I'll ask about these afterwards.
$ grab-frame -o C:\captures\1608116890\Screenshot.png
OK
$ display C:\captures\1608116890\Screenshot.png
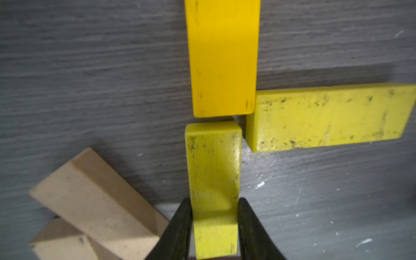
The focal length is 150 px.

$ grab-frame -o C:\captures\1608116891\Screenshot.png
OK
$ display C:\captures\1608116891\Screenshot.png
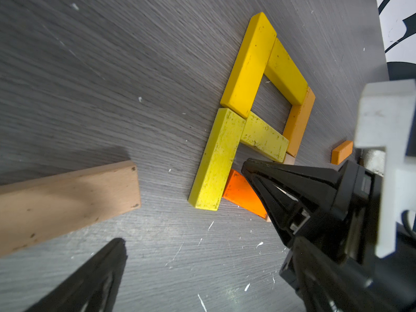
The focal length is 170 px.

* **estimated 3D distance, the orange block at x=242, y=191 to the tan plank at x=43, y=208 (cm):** 16.0
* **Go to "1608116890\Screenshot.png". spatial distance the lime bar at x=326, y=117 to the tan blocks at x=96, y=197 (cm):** 12.4
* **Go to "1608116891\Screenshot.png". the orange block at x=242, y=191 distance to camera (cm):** 19.0
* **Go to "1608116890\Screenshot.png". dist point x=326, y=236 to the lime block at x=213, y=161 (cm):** 13.7
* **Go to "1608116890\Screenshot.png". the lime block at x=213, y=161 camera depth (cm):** 7.0
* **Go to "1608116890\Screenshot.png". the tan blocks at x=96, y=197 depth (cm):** 7.5
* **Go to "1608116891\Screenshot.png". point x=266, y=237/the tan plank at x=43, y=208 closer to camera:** tan plank at x=43, y=208
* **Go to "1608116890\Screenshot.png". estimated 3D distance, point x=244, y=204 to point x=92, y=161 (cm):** 8.7
